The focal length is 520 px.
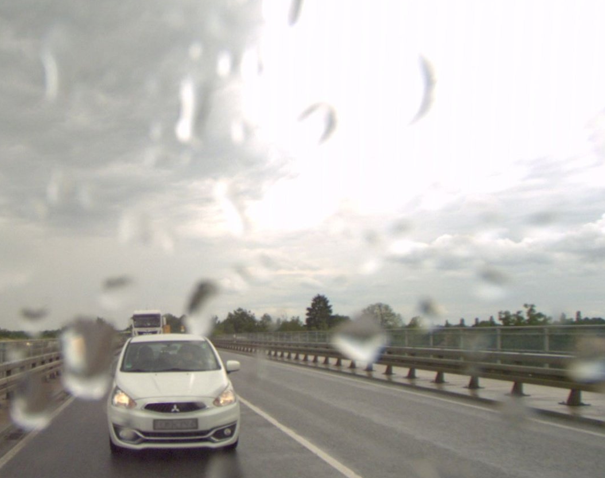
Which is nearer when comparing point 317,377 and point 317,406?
point 317,406

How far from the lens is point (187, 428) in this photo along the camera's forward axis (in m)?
5.97

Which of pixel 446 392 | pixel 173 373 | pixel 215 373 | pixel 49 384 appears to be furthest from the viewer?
pixel 49 384

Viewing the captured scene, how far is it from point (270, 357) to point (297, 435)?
20716 mm

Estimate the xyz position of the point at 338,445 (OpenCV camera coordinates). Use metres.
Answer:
(0.50, 2.84, 7.42)

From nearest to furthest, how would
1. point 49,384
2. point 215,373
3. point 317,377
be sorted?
point 215,373 < point 49,384 < point 317,377

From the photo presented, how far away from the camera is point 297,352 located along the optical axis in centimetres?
2434

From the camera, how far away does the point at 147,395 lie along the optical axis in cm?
581

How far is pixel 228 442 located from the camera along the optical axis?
20.8ft

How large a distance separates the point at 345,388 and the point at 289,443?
695 centimetres

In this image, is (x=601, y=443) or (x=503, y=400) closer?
(x=601, y=443)

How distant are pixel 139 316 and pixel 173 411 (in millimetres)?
35680

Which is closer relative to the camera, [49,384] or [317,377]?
[49,384]

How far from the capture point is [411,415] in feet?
33.3

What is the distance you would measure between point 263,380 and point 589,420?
8.82m

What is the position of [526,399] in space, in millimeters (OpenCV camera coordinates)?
(4275, 3268, 11902)

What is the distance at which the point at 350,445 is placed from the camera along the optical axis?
289 inches

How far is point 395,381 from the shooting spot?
1527cm

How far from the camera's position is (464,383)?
14.9 meters

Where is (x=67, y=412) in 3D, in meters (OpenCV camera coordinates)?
(-4.72, 3.47, 9.61)

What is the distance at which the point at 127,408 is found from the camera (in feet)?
20.3

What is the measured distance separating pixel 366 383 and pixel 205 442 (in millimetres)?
9783

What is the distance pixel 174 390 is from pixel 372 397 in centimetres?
729
